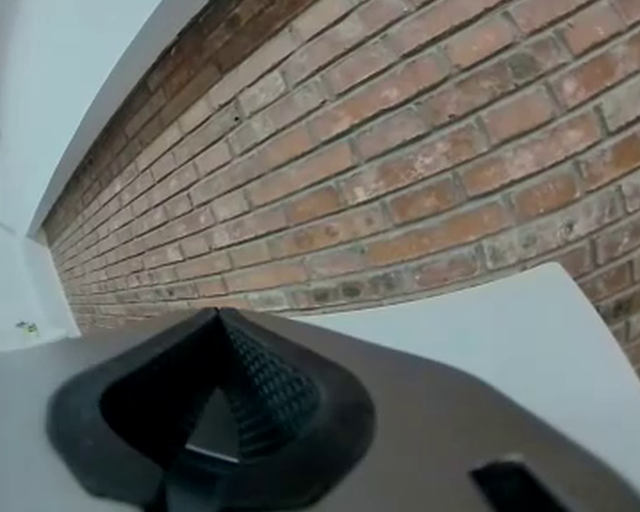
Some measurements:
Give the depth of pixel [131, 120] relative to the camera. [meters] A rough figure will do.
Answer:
About 0.59 m from the camera.
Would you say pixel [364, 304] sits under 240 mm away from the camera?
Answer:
no
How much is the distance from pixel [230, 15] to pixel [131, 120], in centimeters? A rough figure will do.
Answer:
Just about 45 cm.
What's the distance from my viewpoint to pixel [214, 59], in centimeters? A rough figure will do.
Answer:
It's about 44 cm away.
